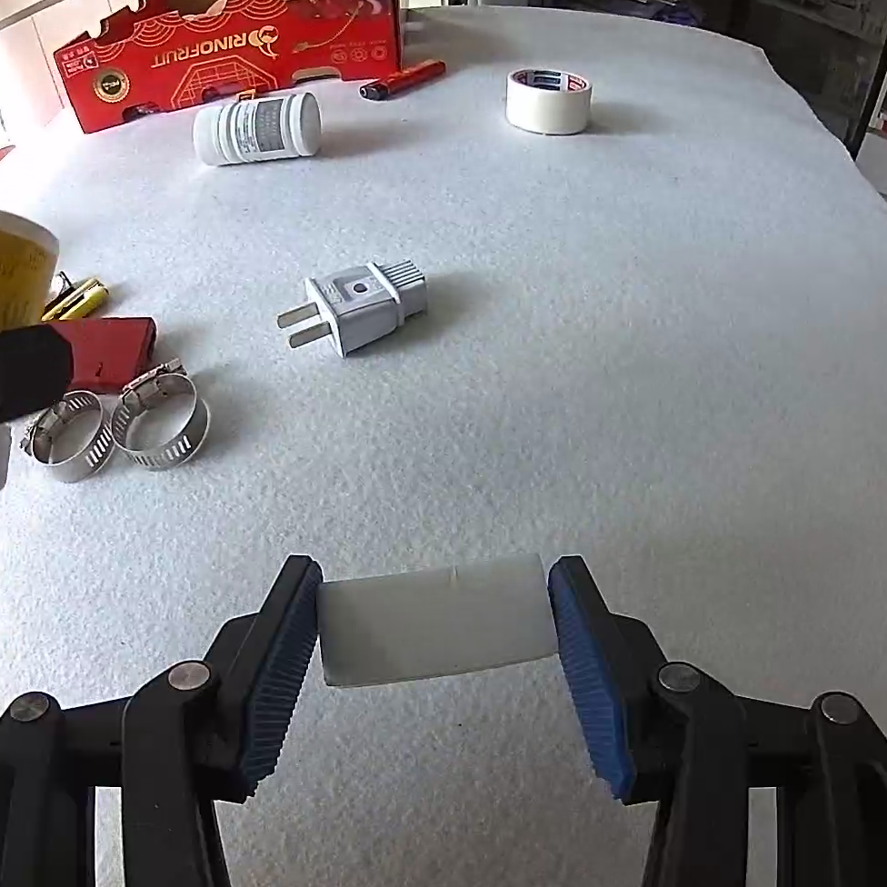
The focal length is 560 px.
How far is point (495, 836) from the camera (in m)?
0.114
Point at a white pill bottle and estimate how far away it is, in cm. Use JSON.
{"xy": [275, 125], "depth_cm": 27.1}
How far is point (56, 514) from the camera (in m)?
0.171
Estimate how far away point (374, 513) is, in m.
0.169
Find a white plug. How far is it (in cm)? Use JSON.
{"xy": [366, 302], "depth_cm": 19.8}
